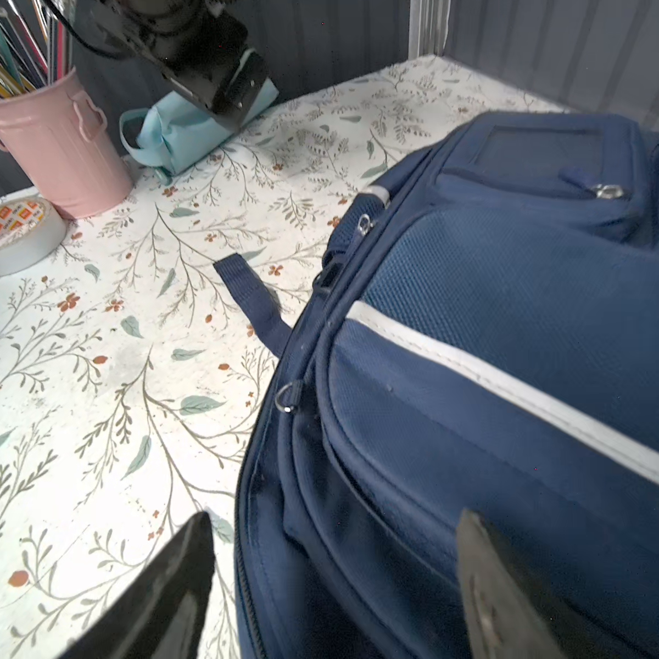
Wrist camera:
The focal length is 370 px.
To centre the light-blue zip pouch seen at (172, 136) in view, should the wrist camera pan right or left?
Left.

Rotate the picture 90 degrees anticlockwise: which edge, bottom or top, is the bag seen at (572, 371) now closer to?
Top.

